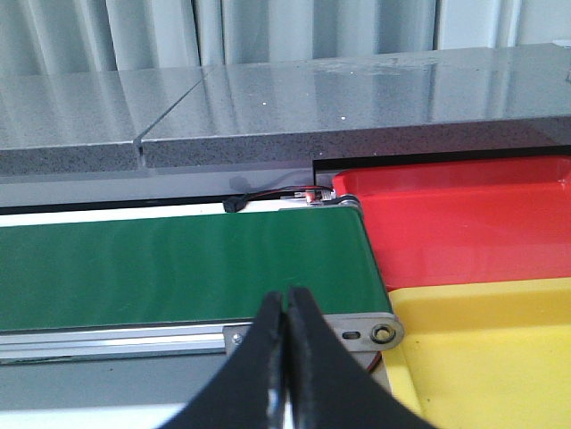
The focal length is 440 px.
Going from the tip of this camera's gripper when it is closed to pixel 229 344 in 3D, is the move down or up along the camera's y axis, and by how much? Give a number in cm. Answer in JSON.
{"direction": "down", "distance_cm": 5.7}

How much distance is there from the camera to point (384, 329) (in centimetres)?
27.0

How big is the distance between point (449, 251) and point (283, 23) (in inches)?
32.78

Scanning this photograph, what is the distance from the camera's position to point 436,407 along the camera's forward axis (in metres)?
0.28

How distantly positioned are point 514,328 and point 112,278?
1.012ft

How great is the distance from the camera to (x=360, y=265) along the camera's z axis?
0.32m

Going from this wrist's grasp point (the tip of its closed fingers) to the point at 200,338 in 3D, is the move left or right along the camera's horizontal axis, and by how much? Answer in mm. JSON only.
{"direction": "left", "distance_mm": 57}

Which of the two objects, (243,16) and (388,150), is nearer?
(388,150)

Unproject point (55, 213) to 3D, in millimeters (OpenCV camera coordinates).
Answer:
(-314, 11, 595)

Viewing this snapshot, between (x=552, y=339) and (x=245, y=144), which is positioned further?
(x=245, y=144)

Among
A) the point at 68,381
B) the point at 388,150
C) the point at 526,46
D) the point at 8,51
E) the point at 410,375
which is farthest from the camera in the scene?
the point at 8,51

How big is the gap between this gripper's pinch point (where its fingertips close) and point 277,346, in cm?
3.2

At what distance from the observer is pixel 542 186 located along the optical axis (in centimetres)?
55.6

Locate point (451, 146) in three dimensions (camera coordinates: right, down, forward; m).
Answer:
(0.198, -0.071, 0.531)

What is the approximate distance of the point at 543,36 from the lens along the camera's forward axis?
1021 millimetres

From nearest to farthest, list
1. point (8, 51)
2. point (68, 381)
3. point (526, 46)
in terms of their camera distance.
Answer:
point (68, 381)
point (526, 46)
point (8, 51)

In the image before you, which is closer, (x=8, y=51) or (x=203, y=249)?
(x=203, y=249)

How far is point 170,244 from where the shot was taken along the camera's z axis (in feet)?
1.19

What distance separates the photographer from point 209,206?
1.899 ft

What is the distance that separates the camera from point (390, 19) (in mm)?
1055

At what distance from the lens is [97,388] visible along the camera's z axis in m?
0.31

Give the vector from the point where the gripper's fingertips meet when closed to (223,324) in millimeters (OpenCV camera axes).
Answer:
(-42, 44, 161)

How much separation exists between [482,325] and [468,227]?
170 mm

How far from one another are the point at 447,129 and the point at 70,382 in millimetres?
455

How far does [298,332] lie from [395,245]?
1.271ft

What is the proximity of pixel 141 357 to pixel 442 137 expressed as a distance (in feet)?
1.34

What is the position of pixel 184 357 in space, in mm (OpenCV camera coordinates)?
(-70, 102, 294)
